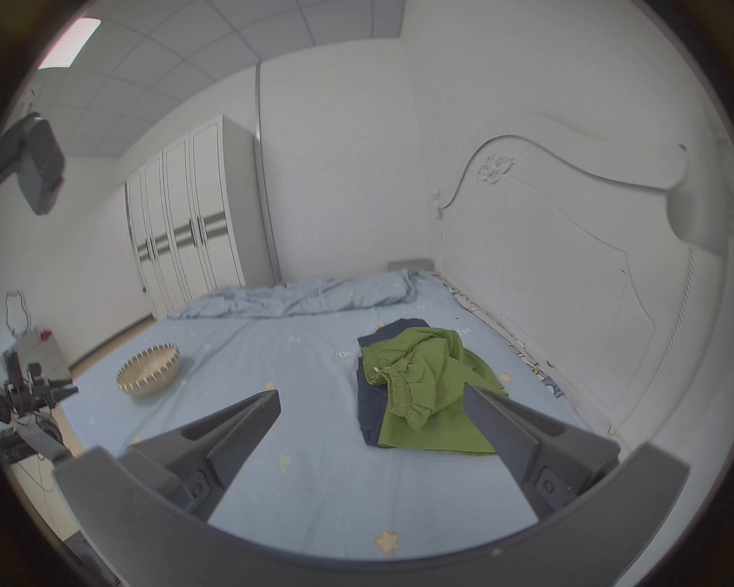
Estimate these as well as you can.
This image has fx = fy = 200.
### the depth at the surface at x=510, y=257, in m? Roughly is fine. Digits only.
0.55

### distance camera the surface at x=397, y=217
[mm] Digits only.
1775

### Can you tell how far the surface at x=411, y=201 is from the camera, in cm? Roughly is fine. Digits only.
173

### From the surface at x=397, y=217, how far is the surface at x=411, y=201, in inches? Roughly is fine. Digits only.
8

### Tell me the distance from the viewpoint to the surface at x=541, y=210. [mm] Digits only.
380

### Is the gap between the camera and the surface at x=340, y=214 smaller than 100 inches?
Yes.

